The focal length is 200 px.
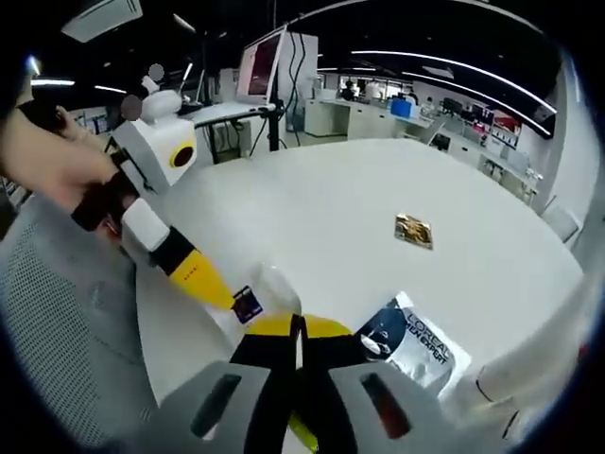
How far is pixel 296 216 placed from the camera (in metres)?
0.293

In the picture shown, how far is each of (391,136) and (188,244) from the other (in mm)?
2672

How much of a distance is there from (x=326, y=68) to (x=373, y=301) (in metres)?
5.924

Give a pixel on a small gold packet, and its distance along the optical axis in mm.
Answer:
(414, 230), 273 mm

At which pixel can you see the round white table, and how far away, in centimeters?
[321, 208], 31.0 centimeters

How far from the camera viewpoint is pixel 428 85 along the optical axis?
328.9 centimetres

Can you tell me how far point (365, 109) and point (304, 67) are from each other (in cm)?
204.0

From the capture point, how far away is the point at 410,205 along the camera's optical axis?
0.331 m

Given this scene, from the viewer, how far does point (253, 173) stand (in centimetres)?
41.2

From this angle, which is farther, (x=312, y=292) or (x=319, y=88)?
(x=319, y=88)

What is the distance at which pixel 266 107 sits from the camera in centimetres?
44.1

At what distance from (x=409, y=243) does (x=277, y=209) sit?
0.669 ft

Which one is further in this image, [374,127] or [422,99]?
[422,99]

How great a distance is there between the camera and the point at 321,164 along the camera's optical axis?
462 millimetres

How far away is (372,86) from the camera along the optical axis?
10.745ft

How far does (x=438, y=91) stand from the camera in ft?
10.284

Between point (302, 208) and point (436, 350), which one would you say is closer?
point (436, 350)

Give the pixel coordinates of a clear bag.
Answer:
(274, 284)

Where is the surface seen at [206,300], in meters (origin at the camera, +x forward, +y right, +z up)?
(0.112, -0.060, -0.047)

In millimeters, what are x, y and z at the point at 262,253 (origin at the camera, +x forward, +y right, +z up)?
(233, -45, -31)
